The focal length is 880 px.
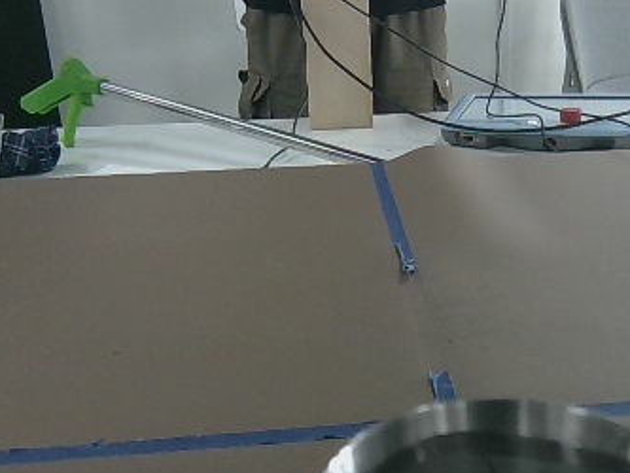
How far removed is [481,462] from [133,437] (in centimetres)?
20.7

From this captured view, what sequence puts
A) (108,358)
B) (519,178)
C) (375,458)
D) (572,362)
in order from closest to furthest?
(375,458) < (572,362) < (108,358) < (519,178)

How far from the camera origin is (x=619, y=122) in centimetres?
110.8

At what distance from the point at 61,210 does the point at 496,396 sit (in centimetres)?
38.5

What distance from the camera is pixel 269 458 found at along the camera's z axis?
32.6 centimetres

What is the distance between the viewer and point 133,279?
20.03 inches

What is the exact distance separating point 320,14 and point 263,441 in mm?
998

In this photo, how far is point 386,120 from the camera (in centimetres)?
135.5

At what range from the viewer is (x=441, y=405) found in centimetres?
18.5

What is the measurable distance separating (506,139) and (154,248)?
710 millimetres

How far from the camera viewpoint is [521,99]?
1.308 metres

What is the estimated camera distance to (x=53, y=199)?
0.664 metres

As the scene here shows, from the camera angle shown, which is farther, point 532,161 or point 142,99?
point 142,99

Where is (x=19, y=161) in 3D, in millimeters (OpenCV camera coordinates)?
(-354, -88, 1125)

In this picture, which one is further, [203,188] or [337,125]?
[337,125]

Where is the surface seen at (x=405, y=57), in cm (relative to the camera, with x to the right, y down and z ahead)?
(17.0, -33.2, 165.7)

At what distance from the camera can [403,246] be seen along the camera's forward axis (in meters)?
0.531

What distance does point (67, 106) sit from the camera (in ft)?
4.296

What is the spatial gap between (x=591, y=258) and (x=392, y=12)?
1221mm

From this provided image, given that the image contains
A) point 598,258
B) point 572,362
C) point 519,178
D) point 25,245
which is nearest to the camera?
point 572,362

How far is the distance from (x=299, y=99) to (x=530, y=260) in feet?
3.977

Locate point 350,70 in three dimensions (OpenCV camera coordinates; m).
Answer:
(0.053, -0.236, 1.282)

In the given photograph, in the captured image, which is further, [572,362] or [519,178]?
[519,178]
